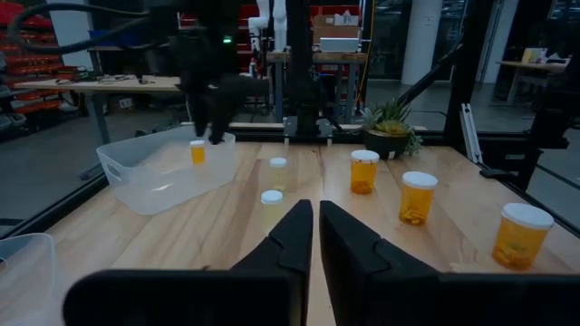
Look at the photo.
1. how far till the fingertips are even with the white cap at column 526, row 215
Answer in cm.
19.0
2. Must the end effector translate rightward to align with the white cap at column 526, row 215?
yep
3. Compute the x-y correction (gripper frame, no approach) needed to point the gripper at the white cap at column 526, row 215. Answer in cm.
25.2 to the right / 10.9 down
